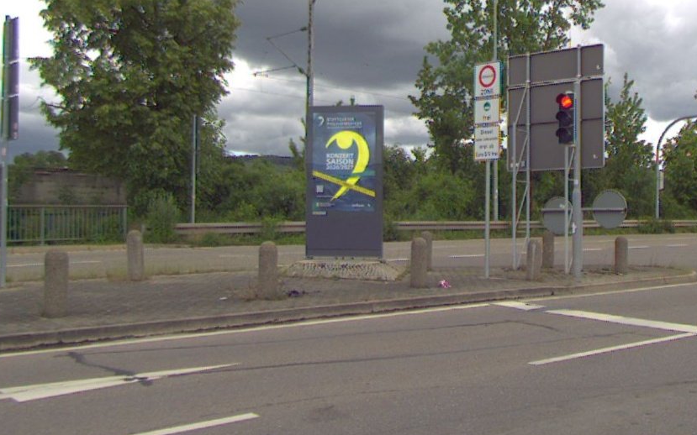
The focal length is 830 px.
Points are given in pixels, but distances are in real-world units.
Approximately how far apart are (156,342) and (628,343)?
4768 mm

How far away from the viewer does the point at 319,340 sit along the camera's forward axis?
27.8 feet

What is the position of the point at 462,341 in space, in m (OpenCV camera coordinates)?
(1.17, 1.22, 8.47)

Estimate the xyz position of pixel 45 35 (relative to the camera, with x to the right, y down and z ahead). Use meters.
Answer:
(-8.56, -5.00, 24.25)

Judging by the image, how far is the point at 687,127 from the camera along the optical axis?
50.3 meters

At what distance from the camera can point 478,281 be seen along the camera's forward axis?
12719 millimetres

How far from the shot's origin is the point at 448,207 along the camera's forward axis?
1321 inches

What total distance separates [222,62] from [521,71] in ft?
39.1

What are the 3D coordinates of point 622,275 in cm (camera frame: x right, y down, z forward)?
(494, 101, 1457)

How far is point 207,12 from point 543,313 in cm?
1747

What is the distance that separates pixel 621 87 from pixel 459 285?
37460 mm

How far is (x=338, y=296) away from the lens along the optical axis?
10887 millimetres

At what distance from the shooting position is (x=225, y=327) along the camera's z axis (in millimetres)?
9325

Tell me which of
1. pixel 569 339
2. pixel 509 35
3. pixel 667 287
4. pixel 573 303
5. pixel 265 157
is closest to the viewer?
pixel 569 339

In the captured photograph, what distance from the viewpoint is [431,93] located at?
35121 millimetres

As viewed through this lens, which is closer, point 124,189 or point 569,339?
point 569,339

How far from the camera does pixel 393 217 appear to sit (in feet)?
97.3

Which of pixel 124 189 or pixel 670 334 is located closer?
pixel 670 334

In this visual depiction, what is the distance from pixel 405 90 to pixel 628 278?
70.9 ft

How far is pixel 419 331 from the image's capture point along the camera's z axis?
360 inches

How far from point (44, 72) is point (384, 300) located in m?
16.8

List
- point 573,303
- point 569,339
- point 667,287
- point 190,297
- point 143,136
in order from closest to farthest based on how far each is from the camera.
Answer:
1. point 569,339
2. point 190,297
3. point 573,303
4. point 667,287
5. point 143,136

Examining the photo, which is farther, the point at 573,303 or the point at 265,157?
the point at 265,157
